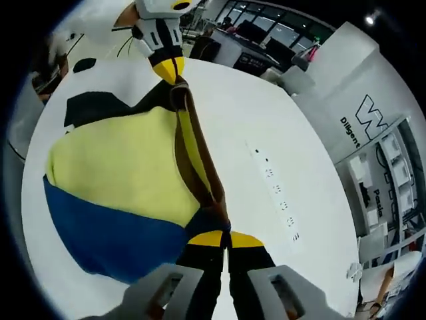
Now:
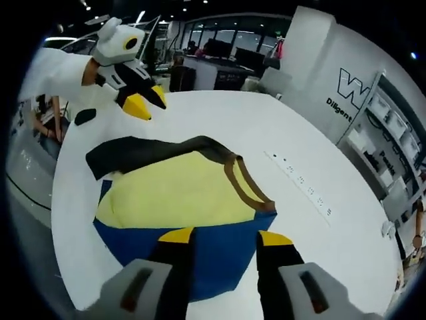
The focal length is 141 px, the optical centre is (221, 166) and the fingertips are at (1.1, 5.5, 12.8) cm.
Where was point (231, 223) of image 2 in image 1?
[163, 219]
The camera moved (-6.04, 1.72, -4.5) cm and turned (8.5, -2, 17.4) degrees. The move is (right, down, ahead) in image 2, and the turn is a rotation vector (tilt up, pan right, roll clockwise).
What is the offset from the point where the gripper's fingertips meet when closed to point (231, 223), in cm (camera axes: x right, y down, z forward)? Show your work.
Same point in image 1: (163, 219)
Lens distortion: too large to triangulate
Depth by eye ≈ 20.7 cm
Right of the camera ≈ 1.7 cm
Down from the camera ≈ 8.8 cm
From the fingertips = (right, down, depth) − fingertips = (1.7, 8.8, 20.7) − (1.1, 5.5, 12.8) = (0.6, 3.3, 7.9) cm
Between the fingers? no
